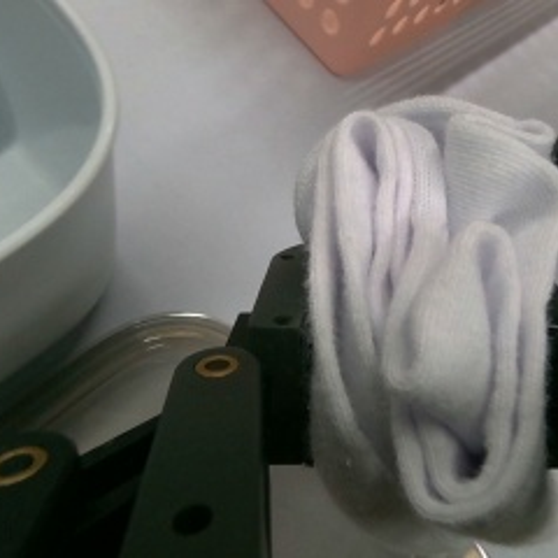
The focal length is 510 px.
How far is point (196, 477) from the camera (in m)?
0.053
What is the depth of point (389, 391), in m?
0.070
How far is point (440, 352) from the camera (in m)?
0.067
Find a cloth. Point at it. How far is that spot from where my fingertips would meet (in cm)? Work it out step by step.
Where the fingertips would meet: pixel (391, 287), depth ≈ 11.2 cm
Cloth: pixel (433, 196), depth ≈ 8.0 cm
Ahead = object depth − fingertip depth = 8.0 − 11.2 = -3.2 cm
Right of the fingertips ≈ 0.4 cm
Down from the fingertips ≈ -1.5 cm
Distance = √(ahead² + right² + down²) = √((-3.2)² + 0.4² + (-1.5)²) = 3.6 cm
